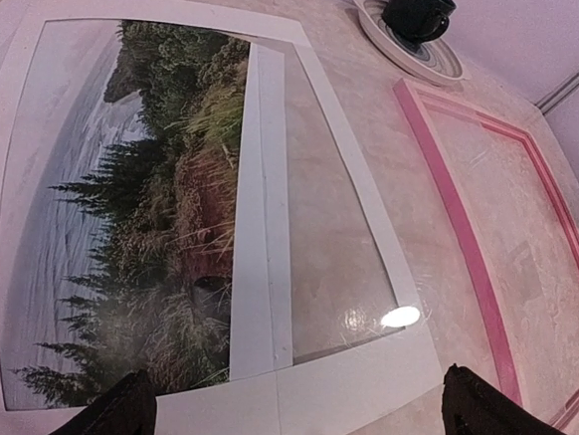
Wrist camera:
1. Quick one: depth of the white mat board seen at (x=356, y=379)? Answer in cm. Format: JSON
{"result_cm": 20.2}
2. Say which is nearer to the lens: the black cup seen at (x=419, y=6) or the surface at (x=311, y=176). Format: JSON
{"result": "surface at (x=311, y=176)"}
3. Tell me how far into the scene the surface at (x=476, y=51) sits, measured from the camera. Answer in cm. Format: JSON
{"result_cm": 59.0}
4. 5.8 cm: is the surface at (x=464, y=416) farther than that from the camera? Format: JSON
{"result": true}
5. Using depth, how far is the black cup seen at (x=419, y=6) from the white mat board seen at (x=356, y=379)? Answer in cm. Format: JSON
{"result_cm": 46.7}
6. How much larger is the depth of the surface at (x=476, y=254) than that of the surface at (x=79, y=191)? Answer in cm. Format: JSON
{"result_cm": 10.7}
